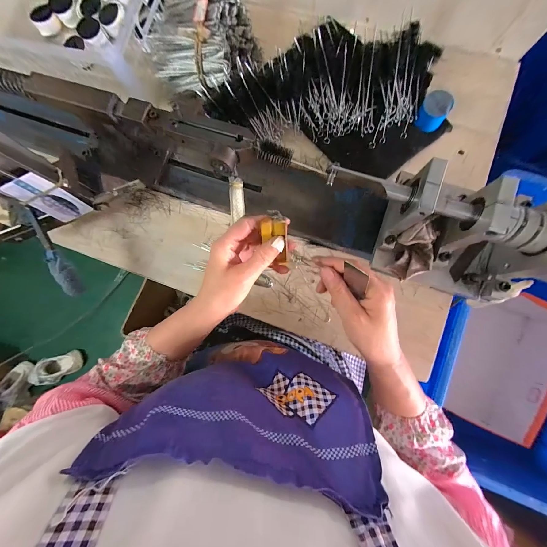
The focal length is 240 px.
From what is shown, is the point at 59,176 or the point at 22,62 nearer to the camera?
the point at 59,176

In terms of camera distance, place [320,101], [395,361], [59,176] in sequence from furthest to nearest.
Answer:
[320,101] → [59,176] → [395,361]

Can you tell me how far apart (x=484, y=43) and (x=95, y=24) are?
2.396 feet

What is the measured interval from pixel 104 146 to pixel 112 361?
373mm

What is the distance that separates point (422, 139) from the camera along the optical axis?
436 millimetres

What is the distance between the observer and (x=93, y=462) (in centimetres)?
16.8

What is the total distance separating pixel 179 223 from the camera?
1.497 ft

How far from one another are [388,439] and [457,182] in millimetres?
443

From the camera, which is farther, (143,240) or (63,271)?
(143,240)

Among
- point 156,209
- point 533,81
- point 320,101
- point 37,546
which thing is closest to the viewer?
point 37,546

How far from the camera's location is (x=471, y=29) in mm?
423

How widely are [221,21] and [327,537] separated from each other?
64.8 cm

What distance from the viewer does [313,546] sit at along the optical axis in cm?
13.9

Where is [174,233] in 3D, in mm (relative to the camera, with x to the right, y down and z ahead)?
(-186, -75, 456)

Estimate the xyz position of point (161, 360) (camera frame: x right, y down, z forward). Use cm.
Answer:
(-13.4, 10.4, 29.2)

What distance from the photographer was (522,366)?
0.591m

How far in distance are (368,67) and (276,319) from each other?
1.413 feet

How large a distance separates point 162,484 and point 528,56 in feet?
4.912

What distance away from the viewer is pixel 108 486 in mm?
150

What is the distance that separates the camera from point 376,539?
15.1 cm

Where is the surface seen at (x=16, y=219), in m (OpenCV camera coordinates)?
(-0.437, -0.093, 0.414)

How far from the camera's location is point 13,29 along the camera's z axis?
51.8 centimetres

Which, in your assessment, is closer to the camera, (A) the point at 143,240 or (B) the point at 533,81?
(A) the point at 143,240
